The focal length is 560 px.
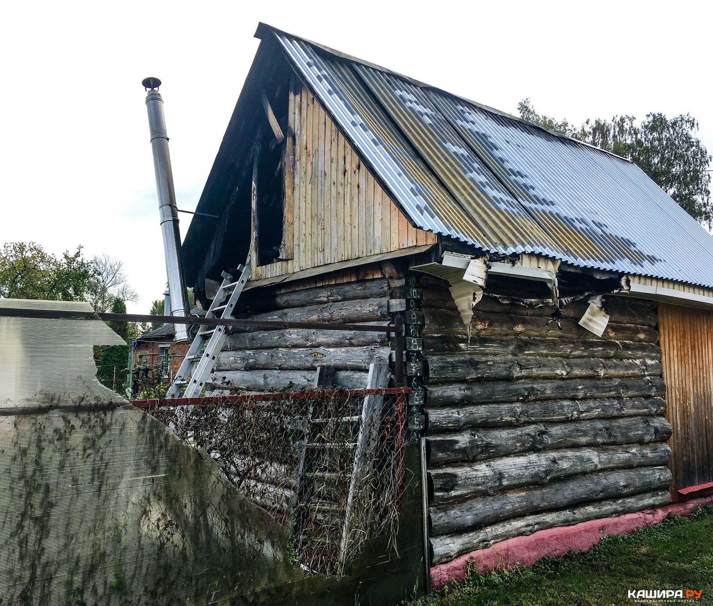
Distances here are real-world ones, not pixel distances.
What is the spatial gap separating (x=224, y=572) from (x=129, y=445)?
99 centimetres

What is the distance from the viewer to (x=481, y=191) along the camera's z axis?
6527 mm

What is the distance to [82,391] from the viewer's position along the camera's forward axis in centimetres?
290

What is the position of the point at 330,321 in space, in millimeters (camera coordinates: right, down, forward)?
(-303, 206, 6430)

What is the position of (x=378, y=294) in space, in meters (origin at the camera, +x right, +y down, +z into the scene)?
(0.22, -0.09, 5.73)

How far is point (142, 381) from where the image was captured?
275 inches

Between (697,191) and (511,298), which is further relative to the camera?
(697,191)

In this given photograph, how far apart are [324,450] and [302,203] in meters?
3.58

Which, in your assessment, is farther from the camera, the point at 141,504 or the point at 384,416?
the point at 384,416

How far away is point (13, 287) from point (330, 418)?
33.1m

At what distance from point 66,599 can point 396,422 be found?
281 centimetres

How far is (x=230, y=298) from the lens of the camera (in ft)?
24.9

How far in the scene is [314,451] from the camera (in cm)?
486

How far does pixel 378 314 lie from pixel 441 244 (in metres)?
1.10

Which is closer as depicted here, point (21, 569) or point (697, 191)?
point (21, 569)

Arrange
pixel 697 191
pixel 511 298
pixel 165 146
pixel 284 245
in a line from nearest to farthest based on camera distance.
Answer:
pixel 511 298 → pixel 284 245 → pixel 165 146 → pixel 697 191

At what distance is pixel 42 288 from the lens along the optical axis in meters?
31.6

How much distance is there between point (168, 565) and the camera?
122 inches

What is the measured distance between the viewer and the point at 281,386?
7.02 metres

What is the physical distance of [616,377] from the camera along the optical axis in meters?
7.52

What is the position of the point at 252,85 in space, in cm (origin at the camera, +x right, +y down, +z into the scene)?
(-142, -297, 767)

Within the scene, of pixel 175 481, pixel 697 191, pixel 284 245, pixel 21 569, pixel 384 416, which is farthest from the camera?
pixel 697 191

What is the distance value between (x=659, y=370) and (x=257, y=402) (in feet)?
21.9
